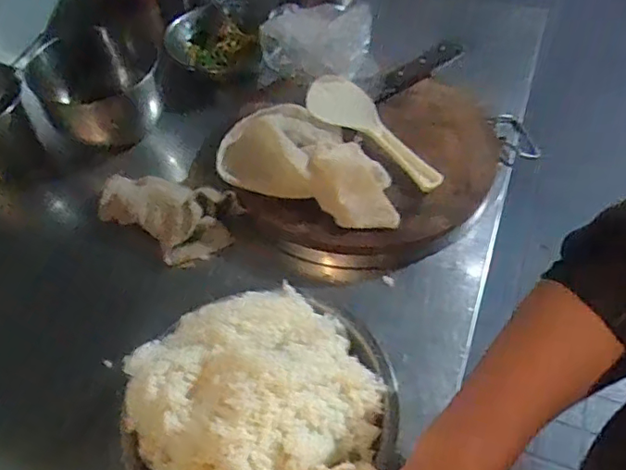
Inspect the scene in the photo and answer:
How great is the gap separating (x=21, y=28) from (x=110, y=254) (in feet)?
1.421

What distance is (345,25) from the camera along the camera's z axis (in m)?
0.759

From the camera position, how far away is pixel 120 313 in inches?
31.29

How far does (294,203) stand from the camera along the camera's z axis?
625 mm

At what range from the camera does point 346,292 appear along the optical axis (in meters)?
0.624

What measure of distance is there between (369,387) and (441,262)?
0.237 m

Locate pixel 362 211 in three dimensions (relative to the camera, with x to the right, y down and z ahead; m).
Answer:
(0.057, -0.027, 0.616)

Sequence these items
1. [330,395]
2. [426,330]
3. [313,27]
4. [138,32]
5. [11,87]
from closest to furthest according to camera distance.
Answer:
[330,395] < [426,330] < [11,87] < [313,27] < [138,32]

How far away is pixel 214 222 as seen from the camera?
0.647m

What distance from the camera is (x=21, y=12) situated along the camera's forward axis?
899mm

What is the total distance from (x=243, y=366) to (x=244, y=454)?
6.2cm

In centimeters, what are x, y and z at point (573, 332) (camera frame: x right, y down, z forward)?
(17.4, 6.5, 36.0)

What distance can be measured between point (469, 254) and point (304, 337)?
27.9 centimetres

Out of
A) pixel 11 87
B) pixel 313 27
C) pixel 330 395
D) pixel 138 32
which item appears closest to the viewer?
pixel 330 395

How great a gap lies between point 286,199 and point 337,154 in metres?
0.081

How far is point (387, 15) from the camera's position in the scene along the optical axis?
3.547 ft

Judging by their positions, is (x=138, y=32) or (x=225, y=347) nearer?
(x=225, y=347)

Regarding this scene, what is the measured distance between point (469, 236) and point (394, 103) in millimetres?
222

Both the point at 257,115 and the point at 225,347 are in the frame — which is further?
the point at 257,115

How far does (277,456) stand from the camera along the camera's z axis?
0.383 m

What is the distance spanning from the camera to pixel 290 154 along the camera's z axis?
62.9 cm

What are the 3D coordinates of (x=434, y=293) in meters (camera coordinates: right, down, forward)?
(0.141, 0.068, 0.624)

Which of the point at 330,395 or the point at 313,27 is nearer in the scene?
the point at 330,395
